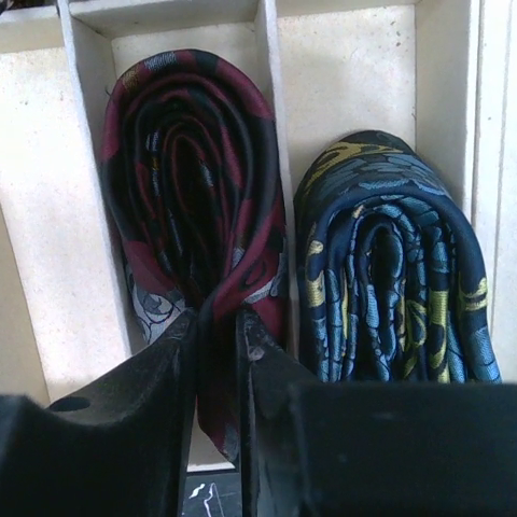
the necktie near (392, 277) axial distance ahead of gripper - 0.012 m
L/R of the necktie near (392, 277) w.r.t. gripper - right
